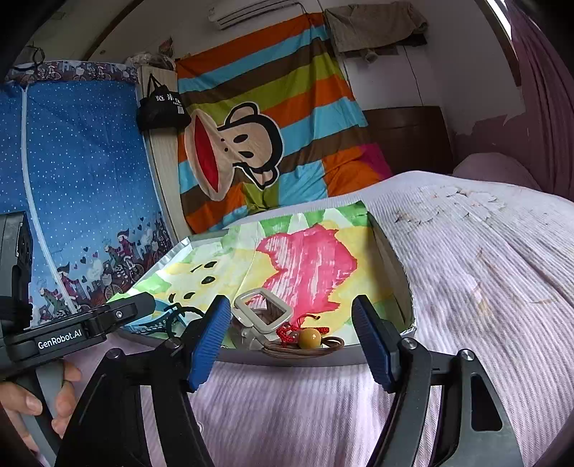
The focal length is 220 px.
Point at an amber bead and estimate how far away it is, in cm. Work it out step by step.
Pixel: (310, 338)
Endpoints: (297, 338), (321, 338)
Size in pixels = 321 - 297 = 24 px
Actual size ≈ 1.7 cm
Depth = focal length × actual size / size in pixels = 220 × 1.7 / 24 = 15.6 cm
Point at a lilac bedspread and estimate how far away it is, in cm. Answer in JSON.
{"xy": [466, 269], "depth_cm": 16.5}
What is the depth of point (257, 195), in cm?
127.4
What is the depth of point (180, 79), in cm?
120.6
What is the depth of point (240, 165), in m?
1.283
